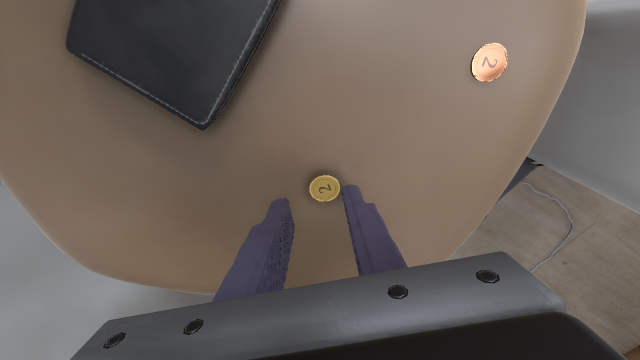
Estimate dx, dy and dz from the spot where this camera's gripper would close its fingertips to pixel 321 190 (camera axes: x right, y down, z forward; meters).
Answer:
(0.003, -0.011, 0.033)

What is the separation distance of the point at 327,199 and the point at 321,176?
0.87 inches

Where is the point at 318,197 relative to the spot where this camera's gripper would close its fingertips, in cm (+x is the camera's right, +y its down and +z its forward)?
(0.0, -0.5, 3.6)

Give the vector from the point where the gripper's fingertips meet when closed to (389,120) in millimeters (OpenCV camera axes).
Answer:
(53, -63, 17)

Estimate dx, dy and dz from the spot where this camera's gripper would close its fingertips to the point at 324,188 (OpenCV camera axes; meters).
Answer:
(0.005, -0.012, 0.032)

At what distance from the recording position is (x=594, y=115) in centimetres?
47.9

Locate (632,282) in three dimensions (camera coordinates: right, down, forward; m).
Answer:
(1.290, 0.423, 1.129)

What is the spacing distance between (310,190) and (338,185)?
0.023 m

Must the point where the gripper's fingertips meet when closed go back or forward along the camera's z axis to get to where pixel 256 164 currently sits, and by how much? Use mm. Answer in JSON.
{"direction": "forward", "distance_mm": 30}

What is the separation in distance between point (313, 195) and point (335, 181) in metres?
0.021

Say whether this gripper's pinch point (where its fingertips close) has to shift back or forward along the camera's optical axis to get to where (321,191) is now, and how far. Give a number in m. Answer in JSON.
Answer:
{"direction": "forward", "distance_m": 0.034}

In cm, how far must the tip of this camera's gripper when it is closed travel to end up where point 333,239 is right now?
7.5

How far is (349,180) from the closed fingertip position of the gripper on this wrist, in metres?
0.050

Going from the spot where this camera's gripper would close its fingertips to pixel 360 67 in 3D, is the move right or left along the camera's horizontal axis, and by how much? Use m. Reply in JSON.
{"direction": "right", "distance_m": 0.029}

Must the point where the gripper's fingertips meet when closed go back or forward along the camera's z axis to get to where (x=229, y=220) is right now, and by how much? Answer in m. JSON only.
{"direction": "forward", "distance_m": 0.052}

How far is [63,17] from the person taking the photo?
0.163 meters

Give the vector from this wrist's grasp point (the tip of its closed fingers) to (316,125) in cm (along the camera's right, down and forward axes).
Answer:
(-0.1, -5.9, 1.8)

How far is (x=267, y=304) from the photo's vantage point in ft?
0.228

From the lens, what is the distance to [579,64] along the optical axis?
1.629 ft

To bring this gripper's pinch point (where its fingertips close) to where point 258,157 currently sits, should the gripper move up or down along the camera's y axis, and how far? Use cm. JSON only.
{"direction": "up", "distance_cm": 3.6}
